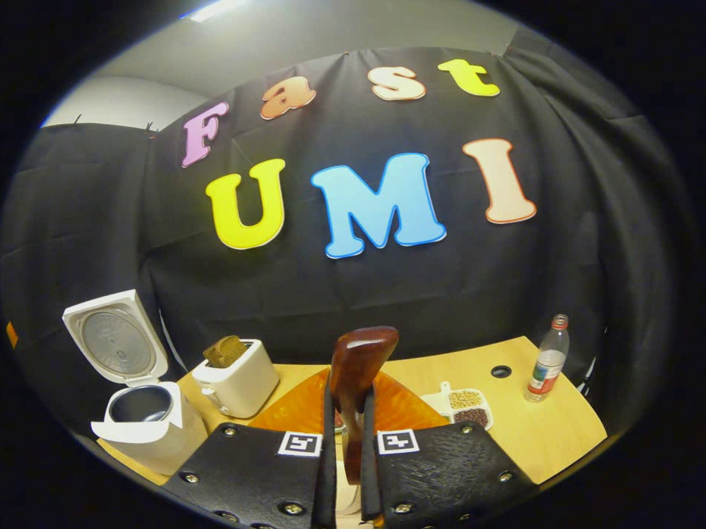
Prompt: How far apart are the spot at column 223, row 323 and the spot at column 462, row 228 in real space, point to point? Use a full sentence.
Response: Going straight from the spot at column 223, row 323 to the spot at column 462, row 228 covers 89.1 cm.

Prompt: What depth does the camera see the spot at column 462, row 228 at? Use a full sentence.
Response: The spot at column 462, row 228 is at a depth of 58.4 cm.

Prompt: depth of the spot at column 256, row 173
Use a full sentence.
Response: In this image, the depth of the spot at column 256, row 173 is roughly 67.3 cm.

